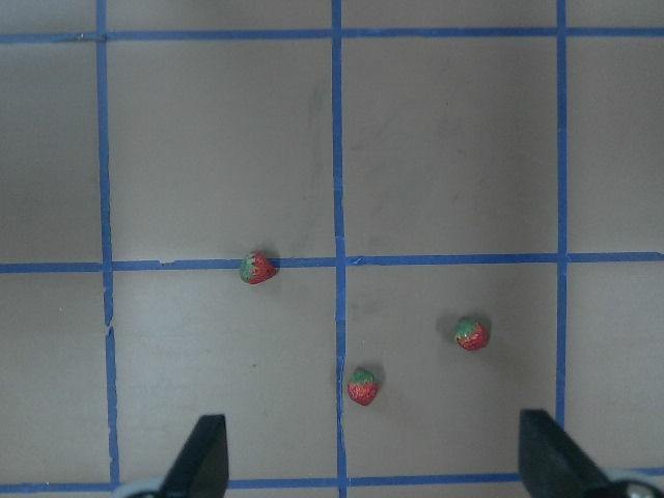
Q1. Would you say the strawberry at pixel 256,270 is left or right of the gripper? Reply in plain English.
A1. The strawberry at pixel 256,270 is positioned to the gripper's left.

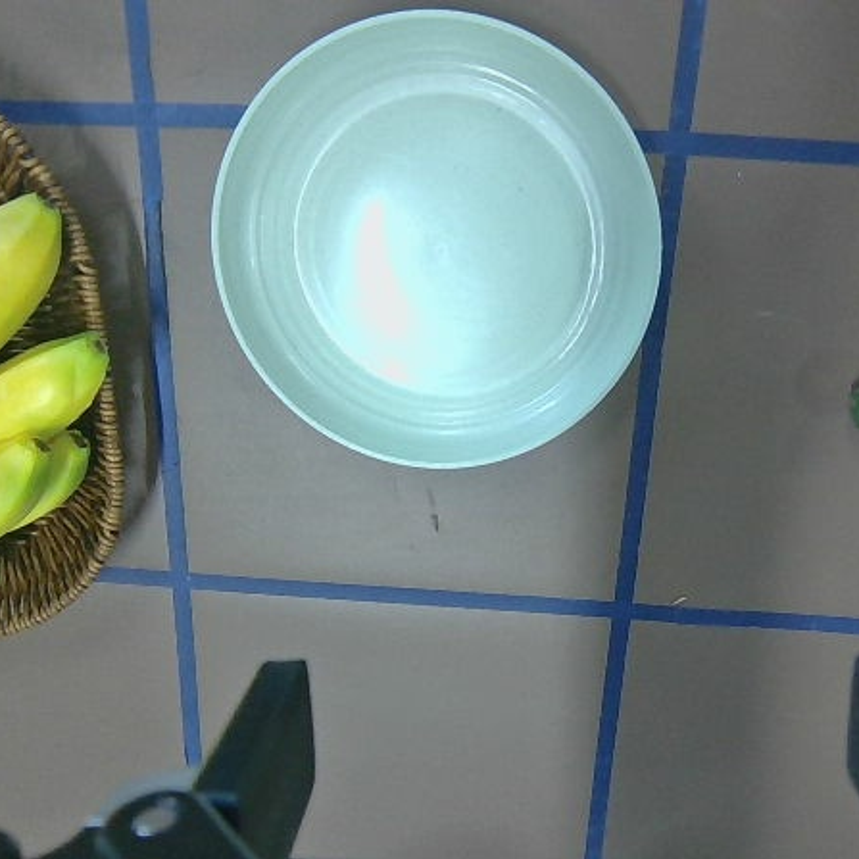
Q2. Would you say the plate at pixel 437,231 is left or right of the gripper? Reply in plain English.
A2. The plate at pixel 437,231 is positioned to the gripper's left.

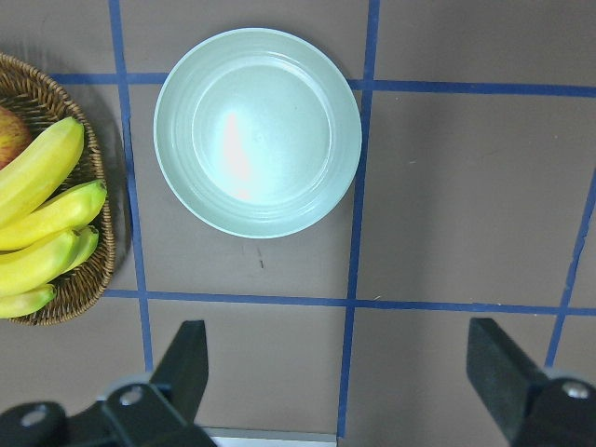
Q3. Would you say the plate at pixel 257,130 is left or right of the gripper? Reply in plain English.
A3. The plate at pixel 257,130 is positioned to the gripper's left.

